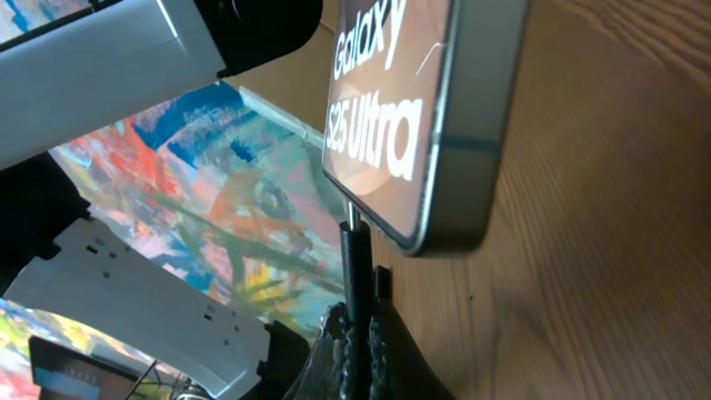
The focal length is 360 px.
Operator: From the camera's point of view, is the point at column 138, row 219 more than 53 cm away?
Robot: yes
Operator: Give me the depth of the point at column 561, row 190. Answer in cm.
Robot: 33.7 cm, roughly.
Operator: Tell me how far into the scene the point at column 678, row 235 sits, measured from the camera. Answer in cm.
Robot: The point at column 678, row 235 sits about 23.8 cm away.
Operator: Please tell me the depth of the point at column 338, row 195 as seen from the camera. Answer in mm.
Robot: Somewhere near 949 mm.
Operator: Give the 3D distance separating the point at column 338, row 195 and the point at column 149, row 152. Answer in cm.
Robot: Around 49.1 cm, point to point.
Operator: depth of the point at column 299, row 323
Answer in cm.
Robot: About 134.7 cm from the camera.
